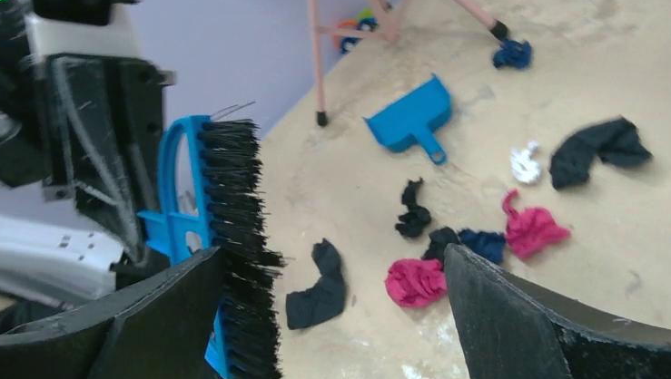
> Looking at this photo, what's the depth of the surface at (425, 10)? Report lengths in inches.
28.8 in.
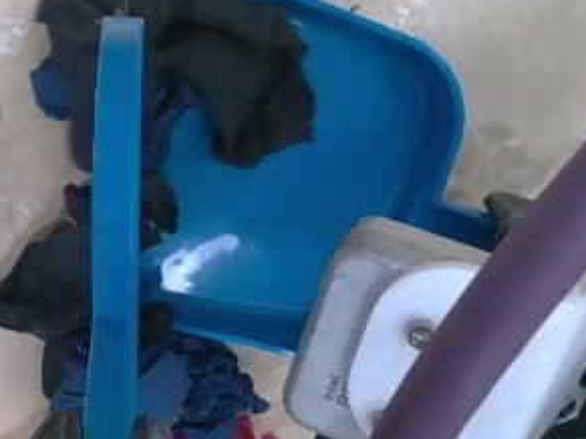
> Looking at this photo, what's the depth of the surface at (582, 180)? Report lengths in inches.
3.2 in.
